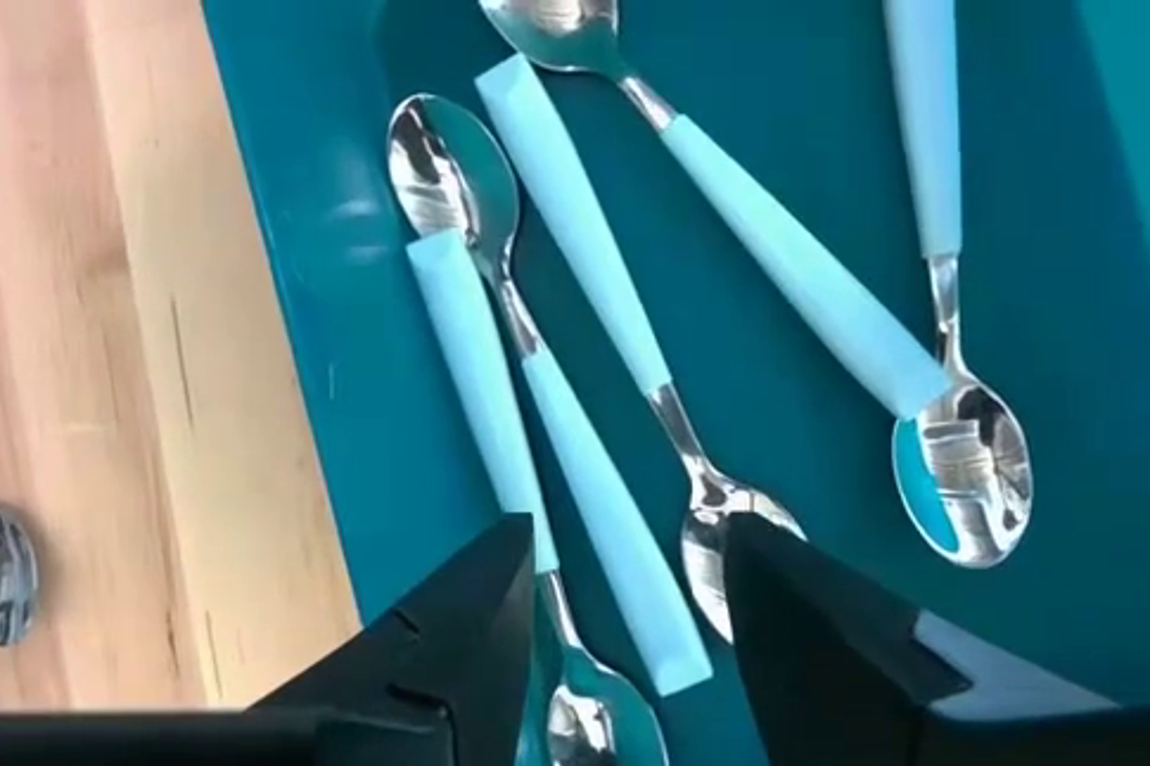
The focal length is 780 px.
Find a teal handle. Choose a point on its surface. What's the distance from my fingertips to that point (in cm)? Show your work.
Where the fingertips would meet: pixel (651, 560), depth ≈ 10.9 cm
Teal handle: pixel (876, 347), depth ≈ 17.5 cm
Forward = object depth - fingertip depth = 17.5 - 10.9 = 6.6 cm
Right of the fingertips ≈ 5.7 cm
Down from the fingertips ≈ -3.7 cm
Total distance = √(forward² + right² + down²) = √(6.6² + 5.7² + (-3.7)²) = 9.5 cm
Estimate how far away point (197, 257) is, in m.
0.213
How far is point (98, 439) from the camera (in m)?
0.220
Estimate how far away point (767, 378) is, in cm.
18.5
